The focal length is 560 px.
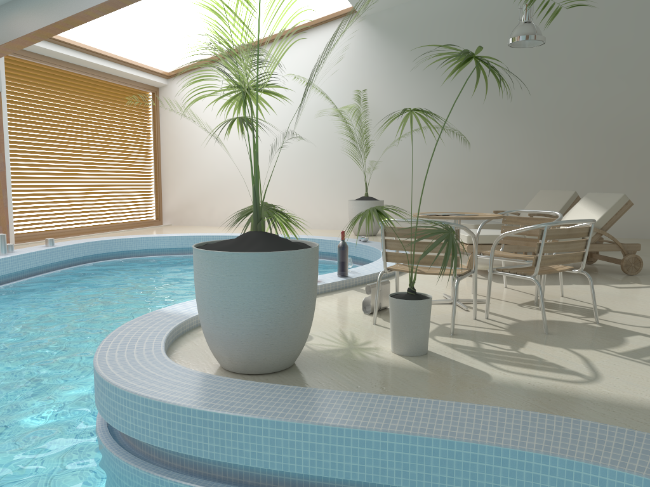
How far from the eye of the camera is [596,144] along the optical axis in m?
9.93

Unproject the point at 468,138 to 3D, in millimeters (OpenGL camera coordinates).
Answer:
(2692, 1967, -10540)

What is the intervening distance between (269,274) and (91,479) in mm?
1142

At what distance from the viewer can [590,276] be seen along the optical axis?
3949 mm

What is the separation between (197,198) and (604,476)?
1126 cm

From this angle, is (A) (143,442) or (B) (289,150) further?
(B) (289,150)

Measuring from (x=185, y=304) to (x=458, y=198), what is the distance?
7.61 meters

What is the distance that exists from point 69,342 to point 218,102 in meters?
8.47

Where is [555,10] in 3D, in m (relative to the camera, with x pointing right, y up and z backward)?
(1.36, 1.37, -3.32)

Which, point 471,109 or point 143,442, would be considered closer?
point 143,442

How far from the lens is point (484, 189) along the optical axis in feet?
34.6

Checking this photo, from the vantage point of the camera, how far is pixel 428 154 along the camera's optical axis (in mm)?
10782

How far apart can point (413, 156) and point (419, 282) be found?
580 cm

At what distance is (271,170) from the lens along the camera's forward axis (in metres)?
11.7

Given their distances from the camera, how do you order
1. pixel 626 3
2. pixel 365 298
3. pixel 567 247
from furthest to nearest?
pixel 626 3, pixel 365 298, pixel 567 247

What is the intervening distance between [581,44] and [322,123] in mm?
4872

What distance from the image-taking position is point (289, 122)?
37.8 feet

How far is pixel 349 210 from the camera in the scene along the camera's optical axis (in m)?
10.2

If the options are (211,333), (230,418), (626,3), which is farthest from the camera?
(626,3)

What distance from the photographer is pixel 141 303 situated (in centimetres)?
571

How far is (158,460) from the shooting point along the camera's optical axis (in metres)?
2.50

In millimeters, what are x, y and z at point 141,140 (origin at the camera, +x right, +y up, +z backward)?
(-3982, 2235, -12196)
